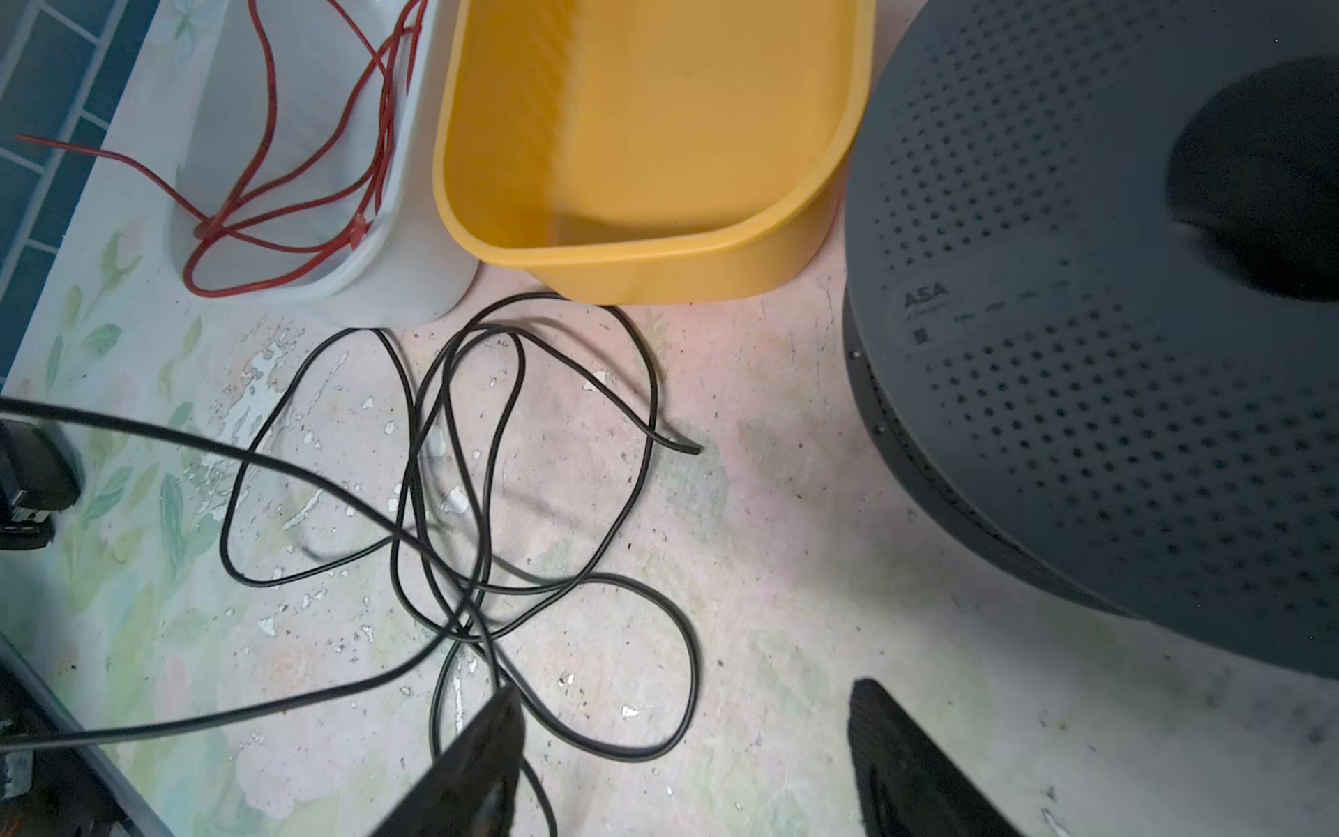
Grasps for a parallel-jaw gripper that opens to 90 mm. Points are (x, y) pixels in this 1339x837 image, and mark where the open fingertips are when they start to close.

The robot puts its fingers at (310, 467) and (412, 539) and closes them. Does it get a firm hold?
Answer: Yes

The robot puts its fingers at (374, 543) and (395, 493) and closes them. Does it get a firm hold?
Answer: Yes

